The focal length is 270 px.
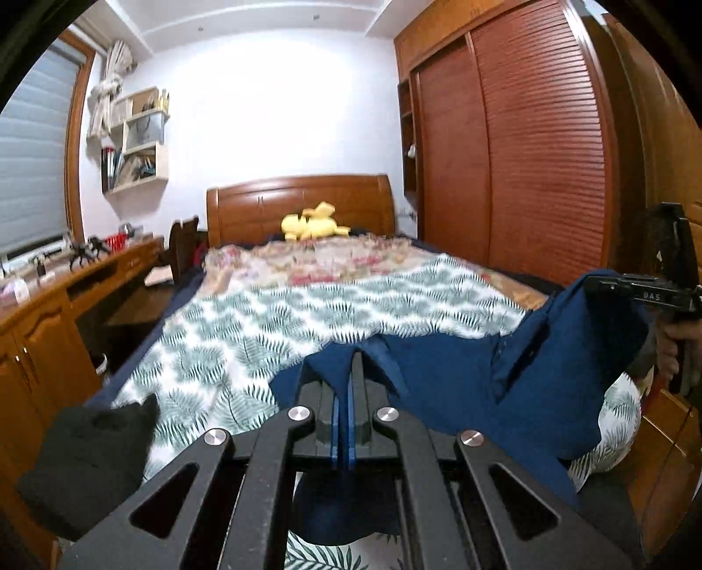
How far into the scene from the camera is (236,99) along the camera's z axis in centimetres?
141.5

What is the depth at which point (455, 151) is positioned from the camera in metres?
1.189

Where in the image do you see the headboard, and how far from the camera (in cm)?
(303, 206), 172.7 cm

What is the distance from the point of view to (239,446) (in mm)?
69

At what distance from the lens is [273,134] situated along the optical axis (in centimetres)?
157.8

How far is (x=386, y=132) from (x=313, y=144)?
55.7 cm

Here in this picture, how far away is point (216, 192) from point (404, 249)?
128.2 cm

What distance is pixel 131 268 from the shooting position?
1.150 m

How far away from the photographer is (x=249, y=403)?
42.1cm

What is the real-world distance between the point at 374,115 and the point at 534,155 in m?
1.348

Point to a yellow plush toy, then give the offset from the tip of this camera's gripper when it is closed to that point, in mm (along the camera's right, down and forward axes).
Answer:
(314, 226), offset (-171, -464, 1473)

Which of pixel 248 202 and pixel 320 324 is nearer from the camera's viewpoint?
pixel 320 324

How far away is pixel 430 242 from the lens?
1635 mm

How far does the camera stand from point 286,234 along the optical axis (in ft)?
5.199

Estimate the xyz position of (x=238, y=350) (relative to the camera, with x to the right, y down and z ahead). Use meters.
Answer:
(-0.236, 0.123, 0.578)

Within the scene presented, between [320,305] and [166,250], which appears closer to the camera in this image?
[320,305]

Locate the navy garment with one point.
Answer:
(460,385)

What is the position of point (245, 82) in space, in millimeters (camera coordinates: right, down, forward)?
(-686, -1527, 1377)

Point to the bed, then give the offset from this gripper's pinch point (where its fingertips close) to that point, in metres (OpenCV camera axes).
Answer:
(246,332), offset (-0.242, 0.055, 0.520)

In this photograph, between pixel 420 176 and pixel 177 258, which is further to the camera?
pixel 420 176

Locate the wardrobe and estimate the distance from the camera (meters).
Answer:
(539, 145), 0.668 meters

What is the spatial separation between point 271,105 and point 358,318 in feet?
5.519
